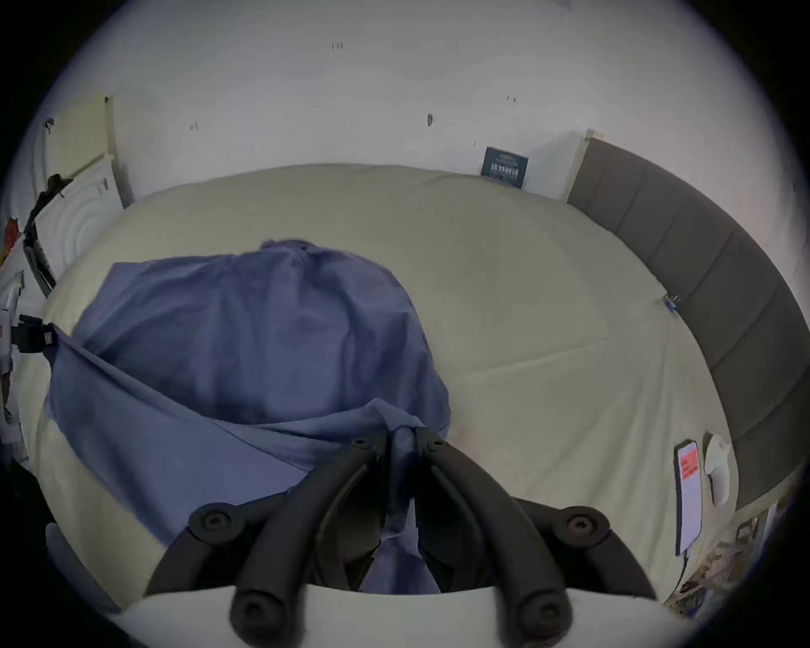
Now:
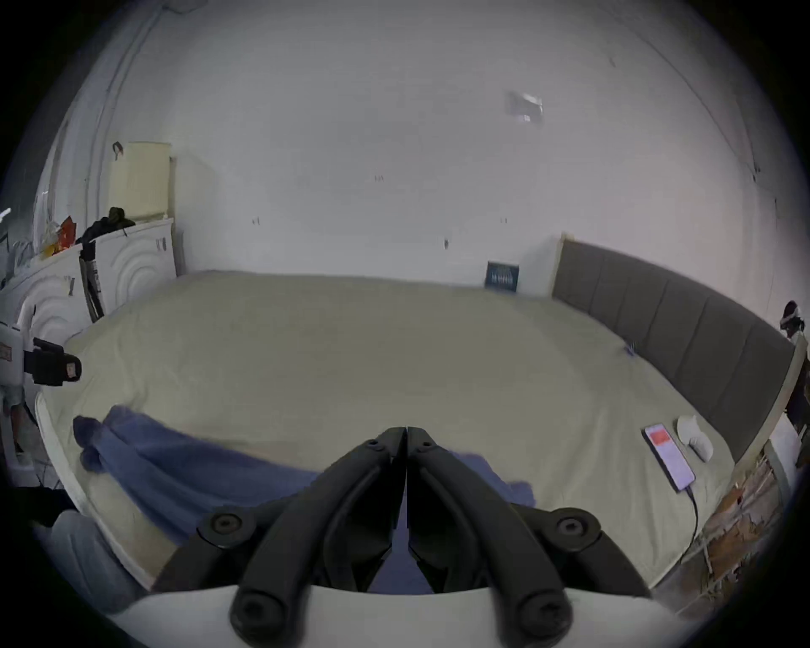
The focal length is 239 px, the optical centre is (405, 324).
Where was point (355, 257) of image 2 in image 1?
[310, 143]
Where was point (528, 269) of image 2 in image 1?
[539, 165]
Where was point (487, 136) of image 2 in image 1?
[492, 3]
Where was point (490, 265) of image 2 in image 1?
[490, 151]
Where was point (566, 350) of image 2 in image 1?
[592, 285]
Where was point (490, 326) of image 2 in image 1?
[478, 228]
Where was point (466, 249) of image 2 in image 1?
[458, 129]
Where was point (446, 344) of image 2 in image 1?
[394, 255]
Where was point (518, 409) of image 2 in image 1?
[502, 409]
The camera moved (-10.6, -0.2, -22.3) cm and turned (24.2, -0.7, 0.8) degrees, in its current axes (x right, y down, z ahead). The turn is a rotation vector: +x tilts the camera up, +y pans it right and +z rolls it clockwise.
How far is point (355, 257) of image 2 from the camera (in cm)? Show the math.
Same point in image 1: (310, 143)
Lens distortion: too large to triangulate
Depth by eye ≈ 109.7 cm
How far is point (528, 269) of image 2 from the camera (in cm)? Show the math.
Same point in image 1: (539, 165)
Lens distortion: too large to triangulate
Depth by eye ≈ 111.7 cm
